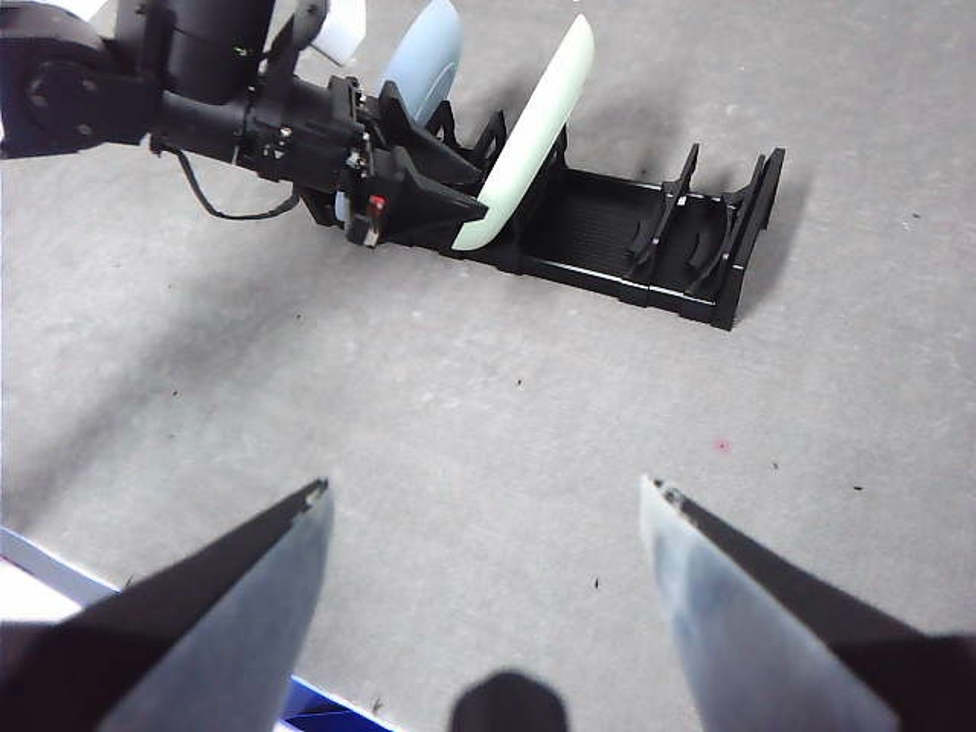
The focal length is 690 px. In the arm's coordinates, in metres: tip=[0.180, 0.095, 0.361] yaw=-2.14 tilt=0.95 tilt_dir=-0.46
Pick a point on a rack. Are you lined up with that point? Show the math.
Rack: pixel (648, 252)
Where the gripper would land, going straight down: (578, 709)
Offset right in the image ≈ 0.075 m
Offset up in the image ≈ 0.319 m
Image right, in the arm's axes = (cos(yaw), sin(yaw)) = (cos(-2.14), sin(-2.14)) = (-0.539, -0.842)
Image up, in the arm's axes = (-sin(yaw), cos(yaw)) = (0.842, -0.539)
Move = offset right · image right + offset up · image up = 0.075 · (-0.539, -0.842) + 0.319 · (0.842, -0.539) = (0.228, -0.235) m
Goal = tip + move = (0.180, 0.095) + (0.228, -0.235) = (0.408, -0.140) m
Length of the move = √(0.228² + (-0.235)²) = 0.327 m
Lined up (within 0.02 m)? 0.327 ≥ 0.02, so no
